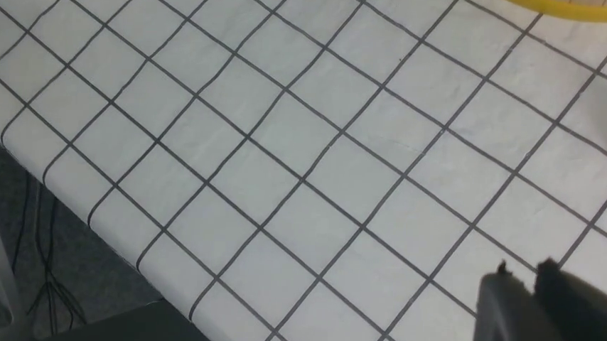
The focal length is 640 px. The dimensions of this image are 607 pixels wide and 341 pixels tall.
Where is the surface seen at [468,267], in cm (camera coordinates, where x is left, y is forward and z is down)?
(-9.3, 36.9, 5.5)

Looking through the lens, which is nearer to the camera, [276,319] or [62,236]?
[276,319]

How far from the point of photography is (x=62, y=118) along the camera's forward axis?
44.9 cm

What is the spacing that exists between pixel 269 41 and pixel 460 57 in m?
0.126

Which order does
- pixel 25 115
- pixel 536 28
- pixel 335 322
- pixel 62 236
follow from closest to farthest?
pixel 335 322 → pixel 536 28 → pixel 25 115 → pixel 62 236

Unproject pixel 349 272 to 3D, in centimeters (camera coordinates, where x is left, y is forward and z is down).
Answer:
(-2.7, 37.9, 6.0)

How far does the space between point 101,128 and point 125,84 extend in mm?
36

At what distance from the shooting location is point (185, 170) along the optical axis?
418mm

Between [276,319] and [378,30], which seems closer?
[276,319]

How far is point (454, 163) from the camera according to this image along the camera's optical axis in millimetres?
390

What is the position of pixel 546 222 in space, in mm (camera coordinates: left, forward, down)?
(-136, 370, 29)

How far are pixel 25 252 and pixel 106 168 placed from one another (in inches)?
37.17

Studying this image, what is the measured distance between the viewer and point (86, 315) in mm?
1197

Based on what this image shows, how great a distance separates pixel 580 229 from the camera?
0.366 m

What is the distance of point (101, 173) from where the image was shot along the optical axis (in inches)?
16.89

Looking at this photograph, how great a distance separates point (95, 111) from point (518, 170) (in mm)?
281

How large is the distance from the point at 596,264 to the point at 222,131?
234 mm

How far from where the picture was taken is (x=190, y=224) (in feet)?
1.330

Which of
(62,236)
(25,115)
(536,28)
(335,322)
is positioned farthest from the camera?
(62,236)

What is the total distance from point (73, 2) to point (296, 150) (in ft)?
0.713

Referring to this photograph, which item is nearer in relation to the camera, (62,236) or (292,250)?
(292,250)

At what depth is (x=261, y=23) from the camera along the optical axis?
1.465 ft

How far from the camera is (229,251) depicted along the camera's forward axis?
395mm
